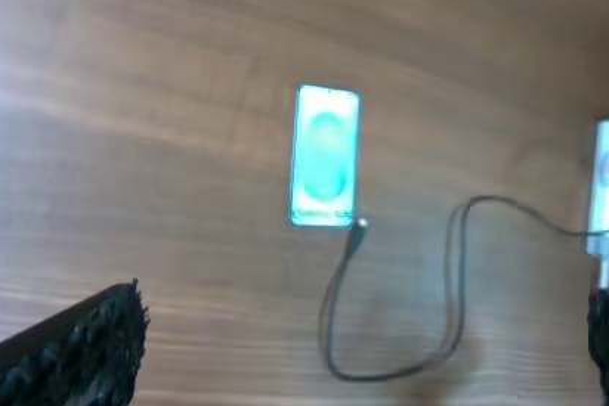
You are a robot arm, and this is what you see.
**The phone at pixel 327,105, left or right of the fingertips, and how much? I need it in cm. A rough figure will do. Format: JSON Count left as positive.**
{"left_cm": 5}

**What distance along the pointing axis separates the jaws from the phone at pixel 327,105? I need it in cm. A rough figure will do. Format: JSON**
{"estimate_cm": 41}

